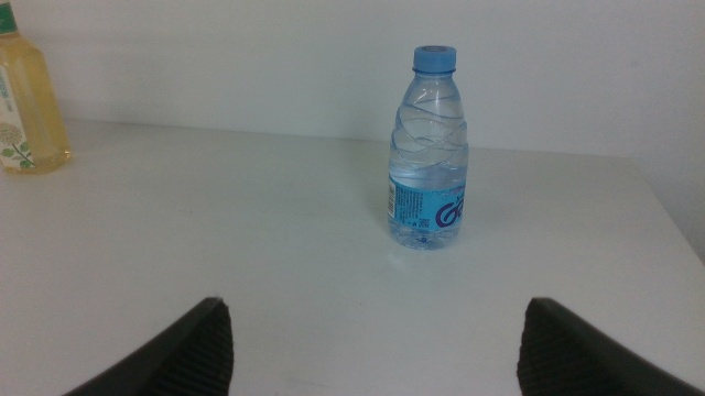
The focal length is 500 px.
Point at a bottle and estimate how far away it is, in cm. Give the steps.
Pixel: (430, 135)
Edges: (426, 249), (431, 46)
Size in the image = sqrt((431 - 426)^2 + (249 - 46)^2) = 203 px
Real size: about 16.6 cm
Depth = focal length * real size / size in the image = 500 * 16.6 / 203 = 40.9 cm
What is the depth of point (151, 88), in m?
0.67
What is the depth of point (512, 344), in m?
0.34
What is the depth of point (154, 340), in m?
0.09
